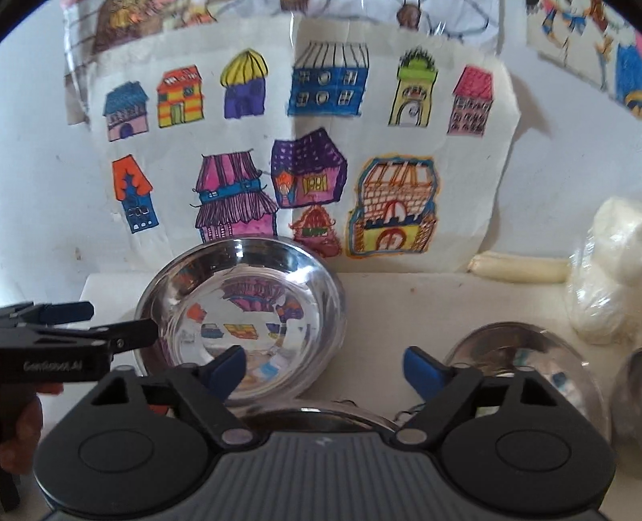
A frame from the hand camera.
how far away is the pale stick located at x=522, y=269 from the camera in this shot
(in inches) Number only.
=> 10.4
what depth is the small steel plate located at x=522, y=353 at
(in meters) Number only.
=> 0.195
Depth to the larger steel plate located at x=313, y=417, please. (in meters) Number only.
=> 0.141
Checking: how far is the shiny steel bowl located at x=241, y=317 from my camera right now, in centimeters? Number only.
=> 20.7
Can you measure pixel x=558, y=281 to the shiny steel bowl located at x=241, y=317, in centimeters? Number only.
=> 33.0
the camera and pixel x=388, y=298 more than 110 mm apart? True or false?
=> true
